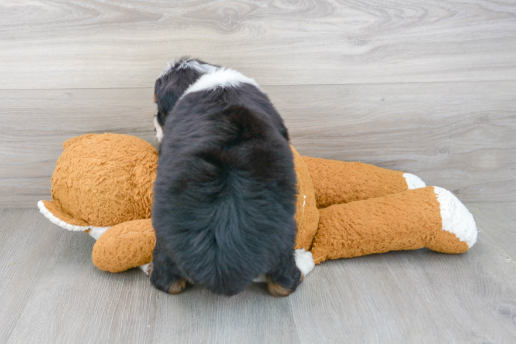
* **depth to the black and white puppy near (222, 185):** 597 mm
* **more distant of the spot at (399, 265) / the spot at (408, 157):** The spot at (408, 157)
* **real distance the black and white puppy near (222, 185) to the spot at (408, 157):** 436 mm
